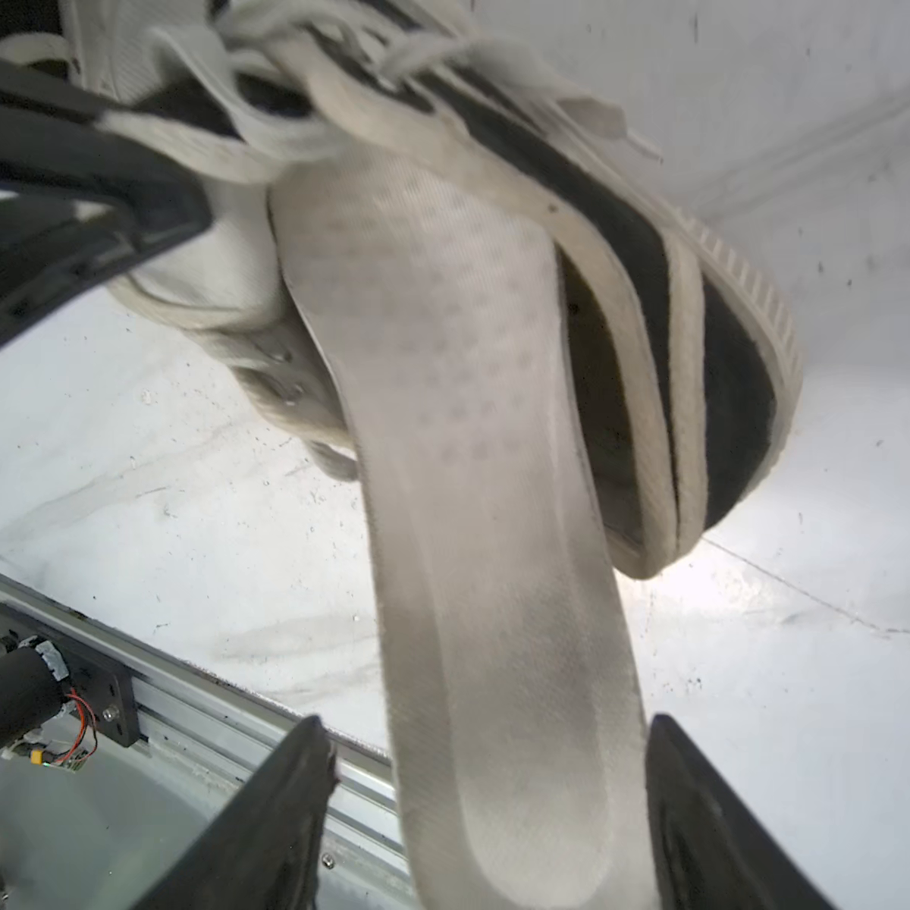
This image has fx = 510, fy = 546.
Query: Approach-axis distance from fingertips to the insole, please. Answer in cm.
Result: 6.8 cm
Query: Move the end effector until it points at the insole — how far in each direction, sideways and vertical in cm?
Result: left by 1.7 cm and up by 6.7 cm
